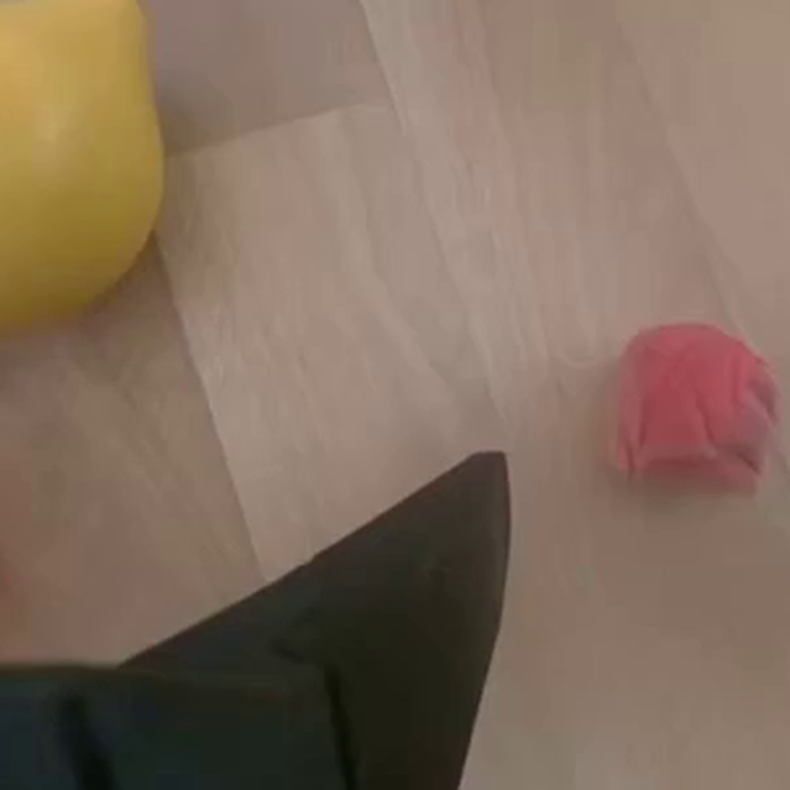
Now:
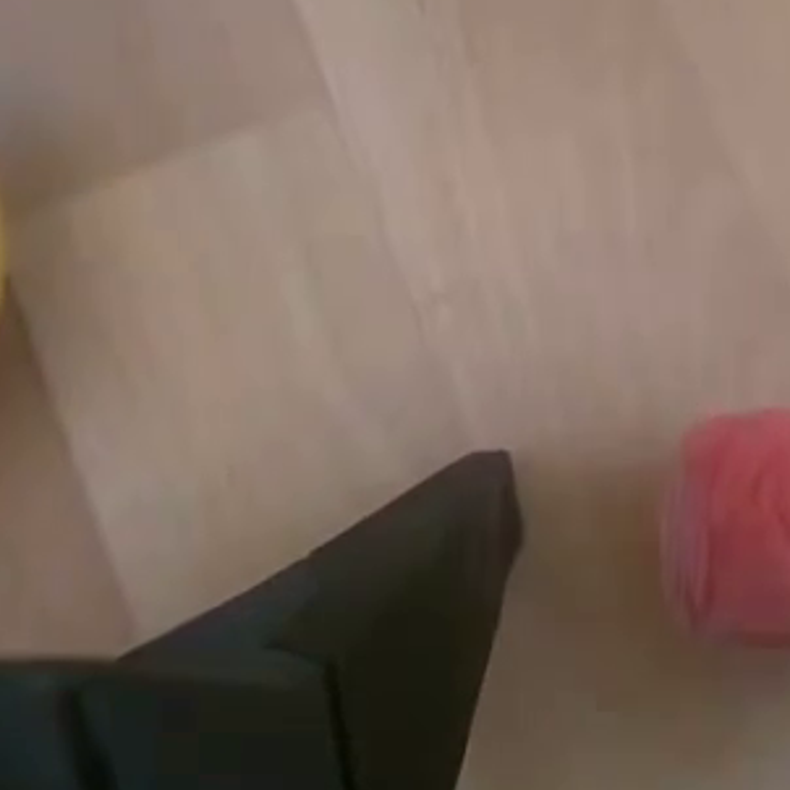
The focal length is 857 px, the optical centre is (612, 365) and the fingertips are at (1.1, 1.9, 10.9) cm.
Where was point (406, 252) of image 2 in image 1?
[439, 210]
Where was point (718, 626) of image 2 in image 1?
[647, 457]
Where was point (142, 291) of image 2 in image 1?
[245, 220]
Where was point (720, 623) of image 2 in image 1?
[649, 456]
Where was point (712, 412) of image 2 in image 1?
[649, 324]
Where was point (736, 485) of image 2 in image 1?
[662, 369]
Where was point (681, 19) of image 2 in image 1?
[645, 58]
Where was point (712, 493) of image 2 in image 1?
[646, 374]
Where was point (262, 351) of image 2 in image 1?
[330, 272]
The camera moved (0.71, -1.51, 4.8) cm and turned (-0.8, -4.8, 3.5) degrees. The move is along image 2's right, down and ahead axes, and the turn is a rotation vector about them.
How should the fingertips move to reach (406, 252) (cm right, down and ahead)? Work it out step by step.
Match in image 1: (439, 210)
Lens distortion: small
Corrected for the turn = (439, 210) rotated by (0.8, 4.8, -3.5) degrees = (503, 208)
Shift in x = 503 − 406 = 97 px
Pixels from centre = 503 − 612 = -109 px
Depth = (focal length × move right − pixels from centre × move ahead) / shift = (857 × 0.71 − (-109) × 4.8) / 97 = (608.47 − (-523.2)) / 97 = 1131.67 / 97 = 11.7 cm
Right of the camera = (x − centre x) × depth / focal length = (406 − 612) × 11.7 / 857 = -2.8 cm
Down from the camera = (y − centre y) × depth / focal length = (252 − 365) × 11.7 / 857 = -1.5 cm
Offset = (right, down, depth) − fingertips = (-2.8, -1.5, 11.7) − (1.1, 1.9, 10.9) = (-3.9, -3.4, 0.8) cm
If I closed now, would that point be between the fingertips? no
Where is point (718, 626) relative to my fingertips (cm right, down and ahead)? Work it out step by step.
Match in image 1: (647, 457)
Lens distortion: small
Corrected for the turn = (647, 457) rotated by (0.8, 4.8, -3.5) degrees = (724, 441)
Shift in y = 441 − 626 = -185 px
Pixels from centre = 441 − 365 = 76 px
Depth = (focal length × move down − pixels from centre × move ahead) / shift = (857 × (-1.51) − 76 × 4.8) / (-185) = (-1294.07 − 364.8) / (-185) = -1658.87 / (-185) = 9.0 cm
Right of the camera = (x − centre x) × depth / focal length = (718 − 612) × 9.0 / 857 = 1.1 cm
Down from the camera = (y − centre y) × depth / focal length = (626 − 365) × 9.0 / 857 = 2.7 cm
Offset = (right, down, depth) − fingertips = (1.1, 2.7, 9.0) − (1.1, 1.9, 10.9) = (0.0, 0.8, -1.9) cm
If I closed now, would that point be between the fingertips? yes
